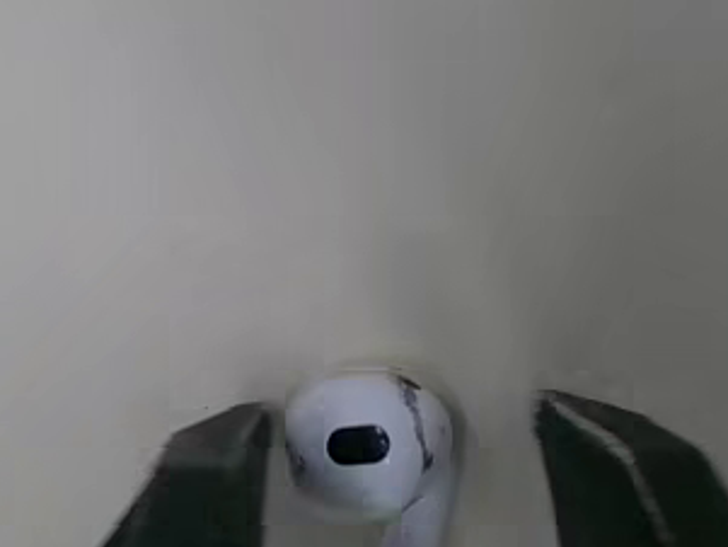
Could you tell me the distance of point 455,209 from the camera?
0.101 m

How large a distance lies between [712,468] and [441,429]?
3.3 centimetres

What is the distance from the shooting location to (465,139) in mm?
99

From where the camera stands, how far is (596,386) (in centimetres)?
10.5

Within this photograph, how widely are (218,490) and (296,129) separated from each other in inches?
1.61

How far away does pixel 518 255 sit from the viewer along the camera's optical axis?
102 millimetres

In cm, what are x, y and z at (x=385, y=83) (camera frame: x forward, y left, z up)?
(9.8, -0.2, 1.9)

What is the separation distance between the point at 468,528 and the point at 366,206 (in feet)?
0.128

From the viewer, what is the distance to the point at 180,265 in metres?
0.104

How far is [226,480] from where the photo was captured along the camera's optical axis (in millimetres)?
76

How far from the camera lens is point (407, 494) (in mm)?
102

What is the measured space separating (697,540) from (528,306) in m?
0.040

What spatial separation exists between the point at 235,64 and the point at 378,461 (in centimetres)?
4.4

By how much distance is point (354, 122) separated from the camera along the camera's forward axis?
0.099m

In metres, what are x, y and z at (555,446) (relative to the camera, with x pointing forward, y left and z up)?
(0.087, -0.018, -0.016)

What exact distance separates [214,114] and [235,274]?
0.69 inches

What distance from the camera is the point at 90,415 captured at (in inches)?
4.30

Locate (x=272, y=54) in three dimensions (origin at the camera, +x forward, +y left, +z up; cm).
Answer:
(9.8, 0.9, 2.2)
